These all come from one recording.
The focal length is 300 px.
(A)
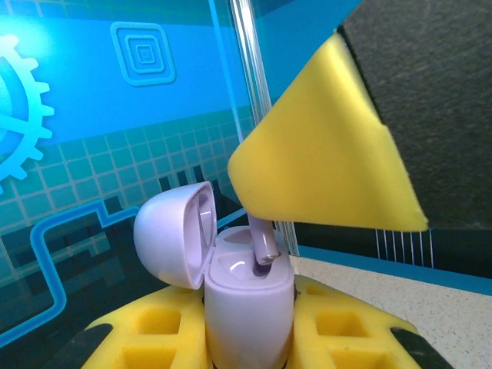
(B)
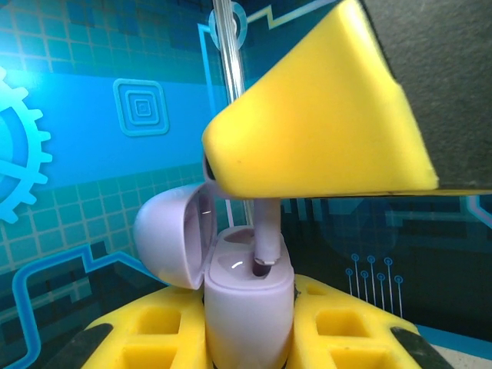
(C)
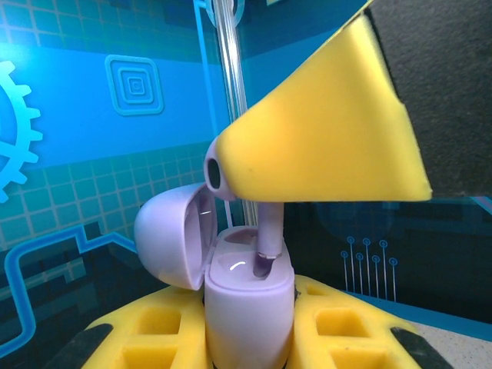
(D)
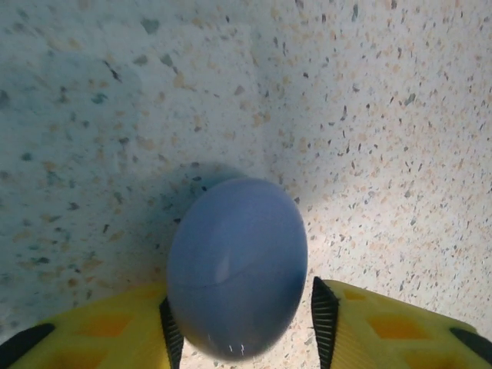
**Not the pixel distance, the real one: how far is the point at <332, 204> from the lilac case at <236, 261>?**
Somewhere around 6.3 cm.

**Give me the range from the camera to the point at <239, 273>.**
Approximately 7.0 cm.

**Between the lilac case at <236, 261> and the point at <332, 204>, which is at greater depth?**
The point at <332, 204>, I'd say.

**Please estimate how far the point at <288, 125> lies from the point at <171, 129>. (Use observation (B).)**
65.7 cm

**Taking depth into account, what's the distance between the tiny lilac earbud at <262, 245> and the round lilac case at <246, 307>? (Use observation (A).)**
The distance is about 1.9 cm.

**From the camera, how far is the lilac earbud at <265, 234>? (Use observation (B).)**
Somewhere near 6.8 cm.

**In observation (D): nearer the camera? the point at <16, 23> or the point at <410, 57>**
The nearer one is the point at <16, 23>.

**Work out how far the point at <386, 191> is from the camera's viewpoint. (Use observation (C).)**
About 5.4 cm from the camera.

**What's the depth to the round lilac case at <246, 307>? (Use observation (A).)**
I'd say 5.7 cm.

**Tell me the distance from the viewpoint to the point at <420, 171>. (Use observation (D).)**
14.3 cm or so.

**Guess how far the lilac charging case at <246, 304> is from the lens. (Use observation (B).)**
Around 5.6 cm.

